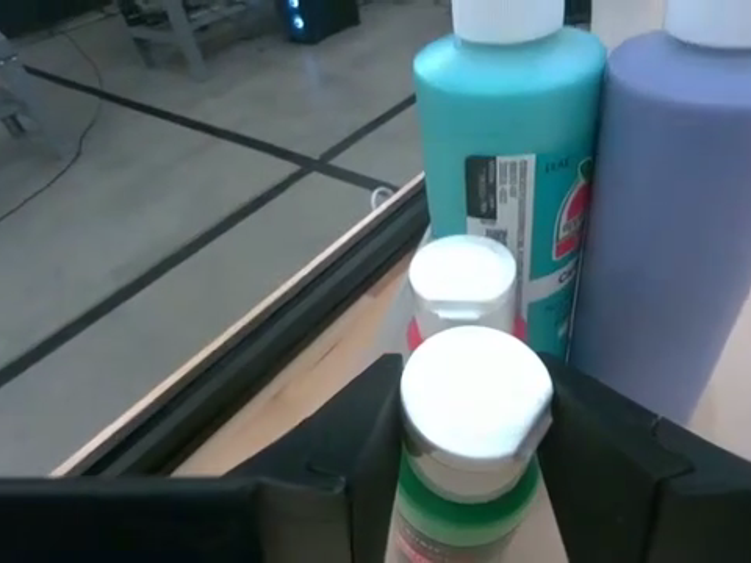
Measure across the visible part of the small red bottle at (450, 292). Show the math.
Real span ≈ 2.6 cm
Opposite edges: (410, 292), (515, 292)
Span in the image = 515 − 410 = 105 px
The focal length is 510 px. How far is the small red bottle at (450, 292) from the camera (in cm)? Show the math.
Distance from the camera = focal length × real span ÷ span in the image = 510 × 2.6 ÷ 105 = 12.6 cm
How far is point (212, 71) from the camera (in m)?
3.072
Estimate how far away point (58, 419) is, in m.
1.305
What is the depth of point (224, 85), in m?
2.880
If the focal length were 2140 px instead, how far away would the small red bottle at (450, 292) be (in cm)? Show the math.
Distance from the camera = focal length × real span ÷ span in the image = 2140 × 2.6 ÷ 105 = 53.0 cm
